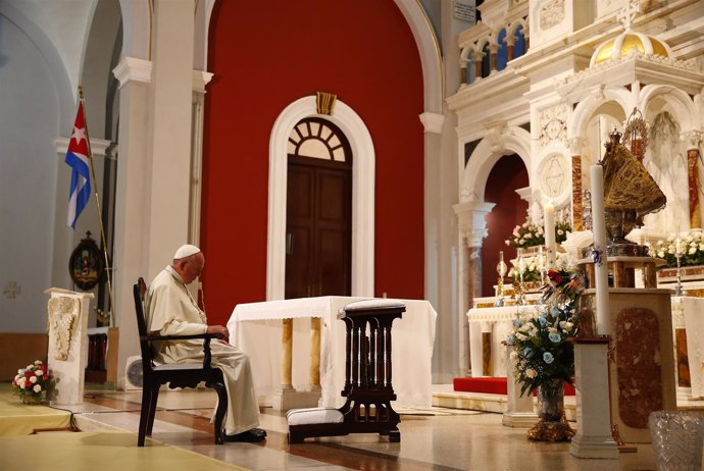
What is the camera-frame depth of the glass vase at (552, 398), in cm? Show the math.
Opposite edges: (551, 380), (553, 421)
True size parallel to the image plane ≈ 25.0 cm
Size in the image = √((553 - 551)² + (421 - 380)²) = 41 px
Focal length ≈ 830 px
Depth = focal length × true size / size in the image = 830 × 25.0 / 41 = 506.1 cm
